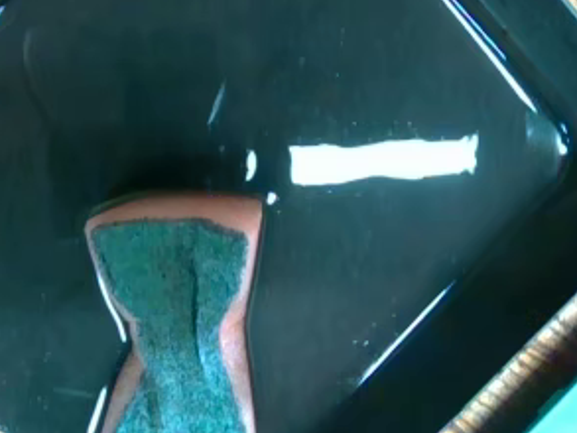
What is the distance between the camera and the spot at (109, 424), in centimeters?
The depth is 18.9 centimeters.
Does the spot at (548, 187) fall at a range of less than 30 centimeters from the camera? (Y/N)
Y
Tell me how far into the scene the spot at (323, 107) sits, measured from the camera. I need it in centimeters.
The camera is 20.5 centimeters from the spot at (323, 107).
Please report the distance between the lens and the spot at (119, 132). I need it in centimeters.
About 19.6 centimeters from the camera.
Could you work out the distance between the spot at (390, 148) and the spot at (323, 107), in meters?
Looks like 0.027 meters.
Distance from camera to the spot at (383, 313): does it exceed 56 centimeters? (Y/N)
N
